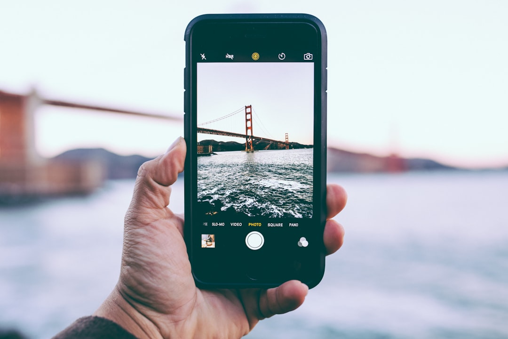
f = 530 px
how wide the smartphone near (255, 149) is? 7.1 cm
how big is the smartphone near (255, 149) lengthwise 14.1 cm
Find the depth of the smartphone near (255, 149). 27.4 cm
